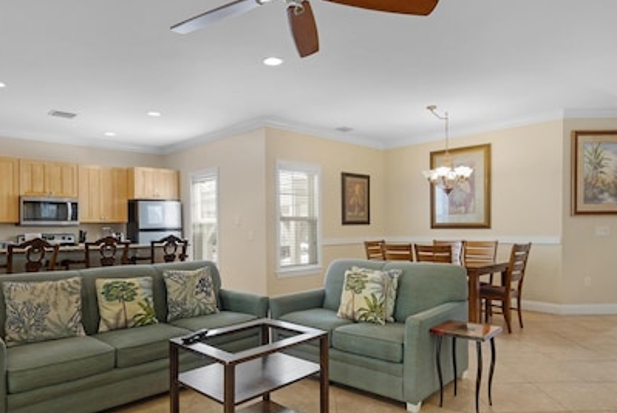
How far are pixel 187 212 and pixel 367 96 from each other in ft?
12.0

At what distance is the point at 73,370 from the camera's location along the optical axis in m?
2.50

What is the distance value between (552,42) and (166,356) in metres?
3.80

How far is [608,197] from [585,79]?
191 centimetres

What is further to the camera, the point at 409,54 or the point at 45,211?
the point at 45,211

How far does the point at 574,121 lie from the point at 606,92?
2.56 ft

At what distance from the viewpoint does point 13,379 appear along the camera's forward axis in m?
2.30

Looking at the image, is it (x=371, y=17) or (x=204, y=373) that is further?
(x=371, y=17)

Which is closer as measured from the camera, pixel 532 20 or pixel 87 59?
pixel 532 20

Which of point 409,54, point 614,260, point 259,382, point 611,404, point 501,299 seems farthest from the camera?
point 614,260

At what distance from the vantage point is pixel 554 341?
14.1 feet

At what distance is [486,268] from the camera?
4.49 meters

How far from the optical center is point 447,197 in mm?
6727

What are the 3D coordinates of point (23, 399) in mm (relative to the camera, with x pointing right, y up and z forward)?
(-1568, -1068, 2328)

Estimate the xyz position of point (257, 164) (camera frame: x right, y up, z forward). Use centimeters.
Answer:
(-68, 54, 588)

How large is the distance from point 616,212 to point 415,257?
2.84 meters

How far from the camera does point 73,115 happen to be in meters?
5.54

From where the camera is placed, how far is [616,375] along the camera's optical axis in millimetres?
3349

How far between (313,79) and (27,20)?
7.80 feet

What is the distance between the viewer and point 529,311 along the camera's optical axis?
5804mm

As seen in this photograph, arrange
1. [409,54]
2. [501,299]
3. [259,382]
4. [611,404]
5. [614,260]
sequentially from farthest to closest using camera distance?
[614,260]
[501,299]
[409,54]
[611,404]
[259,382]

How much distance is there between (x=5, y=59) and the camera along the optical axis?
12.5ft

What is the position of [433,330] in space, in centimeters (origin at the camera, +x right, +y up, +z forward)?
(80, -80, 275)
